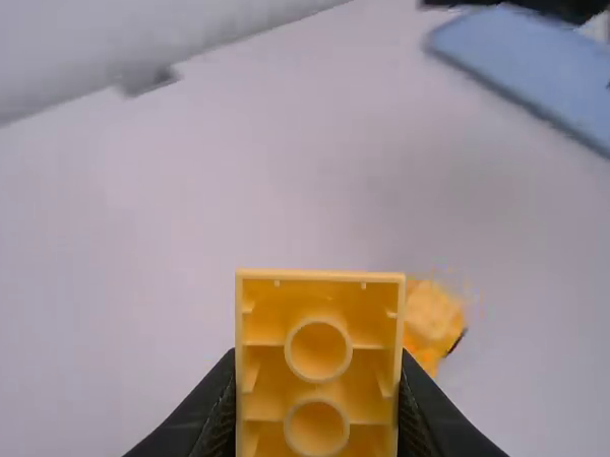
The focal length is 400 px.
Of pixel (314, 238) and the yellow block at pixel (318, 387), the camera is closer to the yellow block at pixel (318, 387).
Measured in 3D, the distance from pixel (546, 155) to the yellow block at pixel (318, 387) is 49.2 cm.
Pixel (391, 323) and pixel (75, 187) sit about 34.8 cm from each other.
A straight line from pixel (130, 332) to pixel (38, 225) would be 12.4 cm long.
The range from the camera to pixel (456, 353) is 30.1 cm.
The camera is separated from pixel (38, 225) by 31.6 cm.
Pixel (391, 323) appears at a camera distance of 7.4 cm.
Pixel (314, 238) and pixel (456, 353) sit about 14.6 cm from each other.
